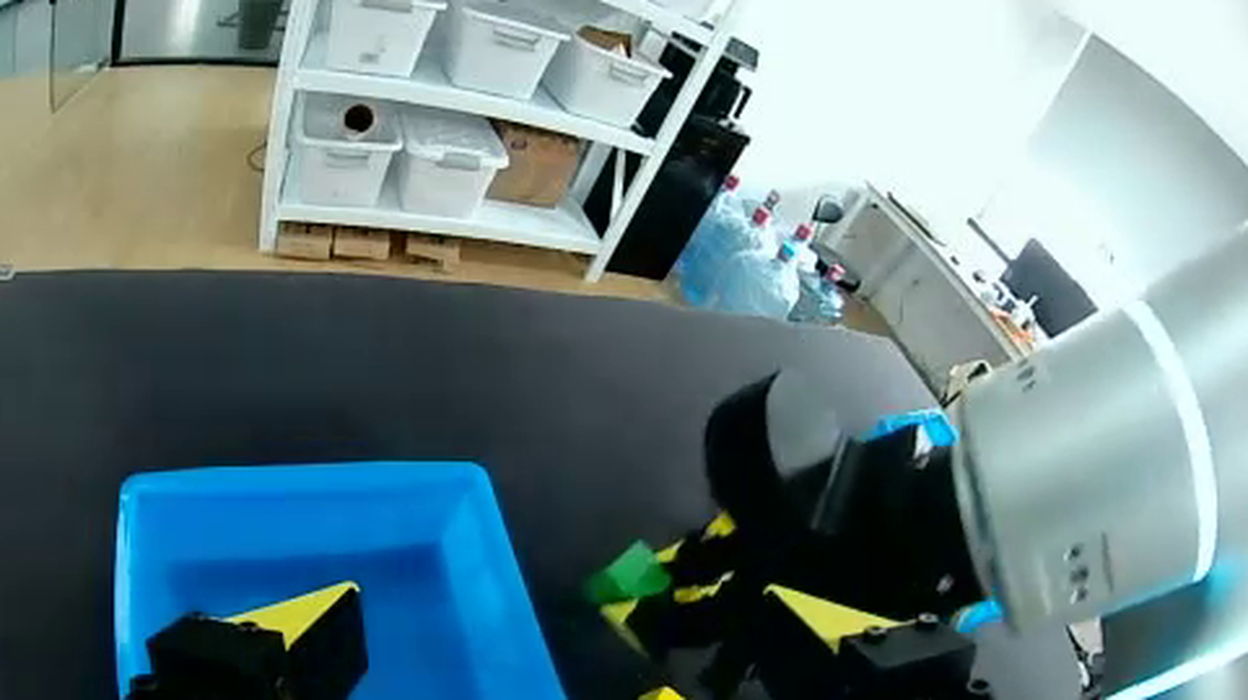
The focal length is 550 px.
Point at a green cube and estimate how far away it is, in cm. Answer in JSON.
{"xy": [634, 576], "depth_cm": 28.5}
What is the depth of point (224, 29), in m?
1.949
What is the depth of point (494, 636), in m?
0.233
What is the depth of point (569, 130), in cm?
141.8
